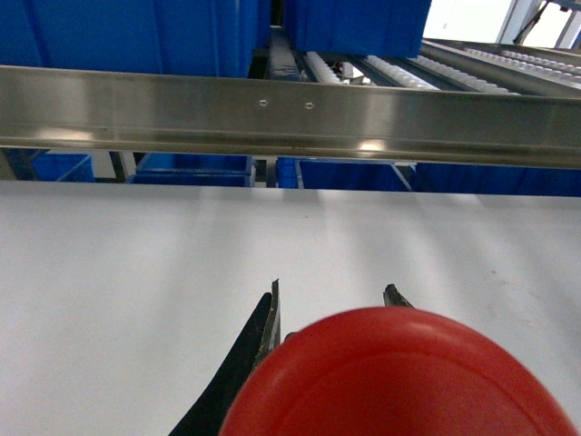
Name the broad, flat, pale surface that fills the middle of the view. A white tabletop.
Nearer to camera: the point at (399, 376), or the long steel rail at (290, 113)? The point at (399, 376).
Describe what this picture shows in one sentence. A smooth, rounded red object sits close to the camera by black gripper fingers, over a white tabletop with a metal beam, rollers and blue containers or panels behind it.
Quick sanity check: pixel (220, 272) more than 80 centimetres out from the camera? Nope.
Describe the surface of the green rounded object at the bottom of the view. It's red, not green, and looks smooth.
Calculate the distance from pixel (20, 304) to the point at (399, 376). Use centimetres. 45.6 centimetres.
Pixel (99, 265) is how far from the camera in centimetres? 44.5 centimetres.
